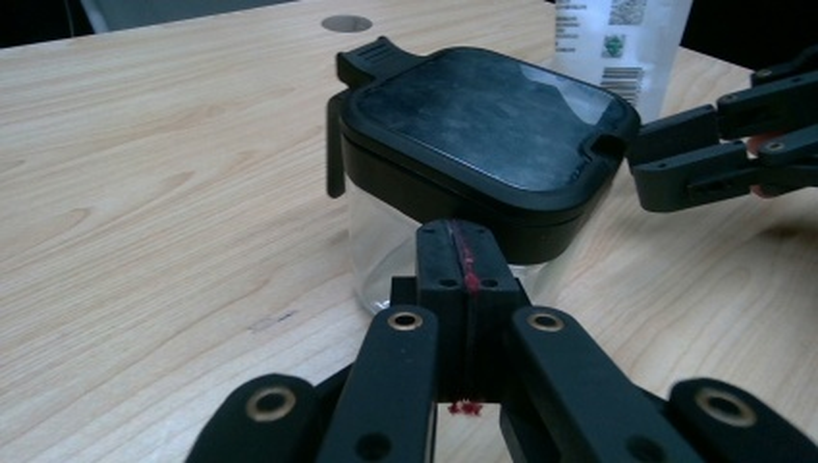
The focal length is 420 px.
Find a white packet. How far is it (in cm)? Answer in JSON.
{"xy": [618, 33], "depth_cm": 24.1}
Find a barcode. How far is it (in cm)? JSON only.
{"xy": [620, 78], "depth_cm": 25.2}
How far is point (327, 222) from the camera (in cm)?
20.8
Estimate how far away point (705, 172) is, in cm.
17.3
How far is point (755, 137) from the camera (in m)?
0.198
